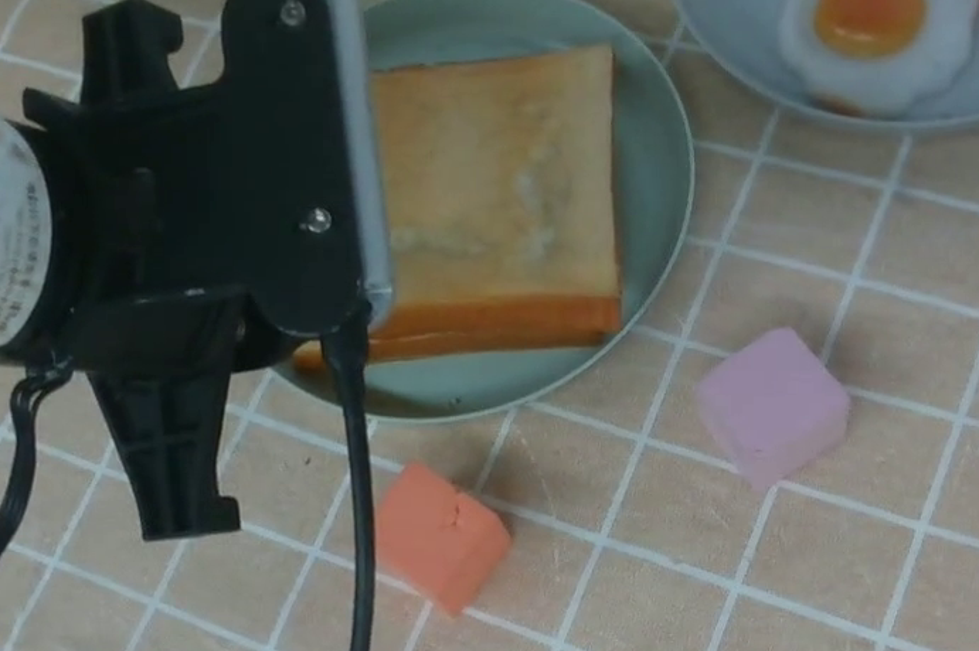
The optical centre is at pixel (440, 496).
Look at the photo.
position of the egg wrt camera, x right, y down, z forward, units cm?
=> (16.4, -17.8, 48.8)
